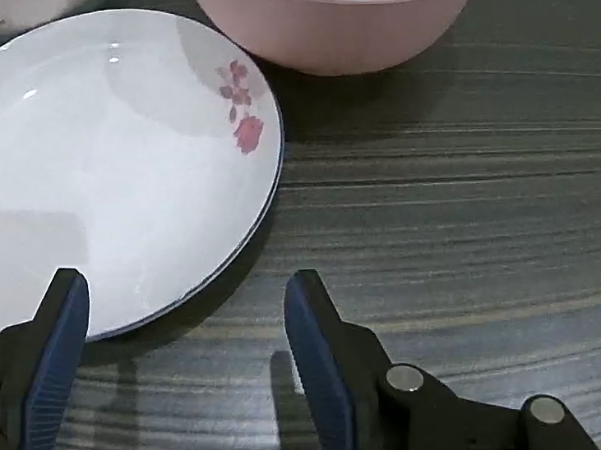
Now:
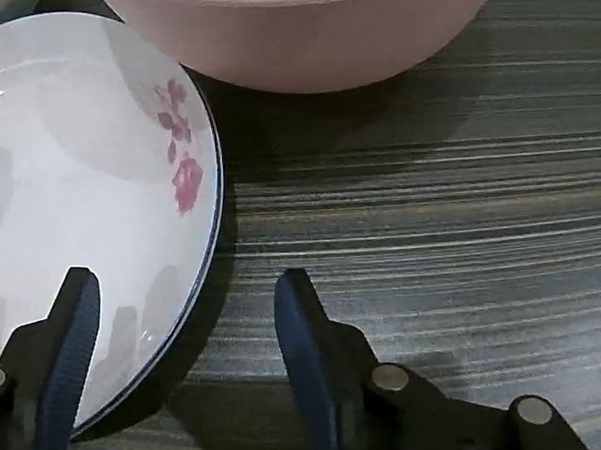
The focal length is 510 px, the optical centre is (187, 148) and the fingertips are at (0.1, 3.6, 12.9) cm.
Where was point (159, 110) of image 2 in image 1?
[220, 85]
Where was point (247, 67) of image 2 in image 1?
[292, 49]
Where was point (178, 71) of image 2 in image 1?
[240, 54]
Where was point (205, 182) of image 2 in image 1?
[266, 131]
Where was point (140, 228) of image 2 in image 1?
[203, 169]
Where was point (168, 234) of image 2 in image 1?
[232, 169]
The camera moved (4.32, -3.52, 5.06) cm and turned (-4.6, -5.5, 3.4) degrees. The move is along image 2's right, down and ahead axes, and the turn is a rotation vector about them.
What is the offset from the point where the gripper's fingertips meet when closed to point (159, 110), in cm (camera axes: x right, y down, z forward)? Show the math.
Same point in image 1: (220, 85)
Lens distortion: small
Corrected for the turn = (220, 85) rotated by (4.6, 5.5, -3.4) degrees = (265, 39)
Shift in x = 265 − 159 = 106 px
Pixels from centre = 265 − 187 = 78 px
Depth = (focal length × move right − pixels from centre × move ahead) ÷ shift = (510 × 4.32 − 78 × 5.06) ÷ 106 = (2203.2 − 394.68) ÷ 106 = 1808.52 ÷ 106 = 17.1 cm
Right of the camera = (x − centre x) × depth ÷ focal length = (159 − 187) × 17.1 ÷ 510 = -0.9 cm
Down from the camera = (y − centre y) × depth ÷ focal length = (110 − 148) × 17.1 ÷ 510 = -1.3 cm
From the fingertips = (right, down, depth) − fingertips = (-0.9, -1.3, 17.1) − (0.1, 3.6, 12.9) = (-1.0, -4.9, 4.2) cm
Between the fingers? no
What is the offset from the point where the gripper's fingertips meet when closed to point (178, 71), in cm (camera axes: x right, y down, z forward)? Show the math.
Same point in image 1: (240, 54)
Lens distortion: small
Corrected for the turn = (240, 54) rotated by (4.6, 5.5, -3.4) degrees = (284, 5)
Shift in x = 284 − 178 = 106 px
Pixels from centre = 284 − 187 = 97 px
Depth = (focal length × move right − pixels from centre × move ahead) ÷ shift = (510 × 4.32 − 97 × 5.06) ÷ 106 = (2203.2 − 490.82) ÷ 106 = 1712.38 ÷ 106 = 16.2 cm
Right of the camera = (x − centre x) × depth ÷ focal length = (178 − 187) × 16.2 ÷ 510 = -0.3 cm
Down from the camera = (y − centre y) × depth ÷ focal length = (71 − 148) × 16.2 ÷ 510 = -2.4 cm
From the fingertips = (right, down, depth) − fingertips = (-0.3, -2.4, 16.2) − (0.1, 3.6, 12.9) = (-0.4, -6.0, 3.3) cm
Between the fingers? no
